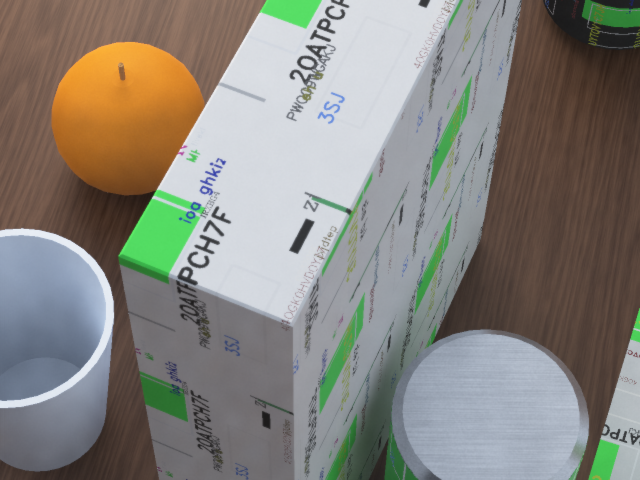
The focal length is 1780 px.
Question: Check whether point (325, 386) lies at a greater depth than point (59, 126). Format: JSON
Answer: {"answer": false}

Question: Check whether point (165, 112) lies at a greater depth than point (375, 11). Format: JSON
Answer: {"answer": true}

Question: What depth would a depth sensor at the camera report for point (476, 478) in metres? Format: JSON
Answer: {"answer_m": 0.649}

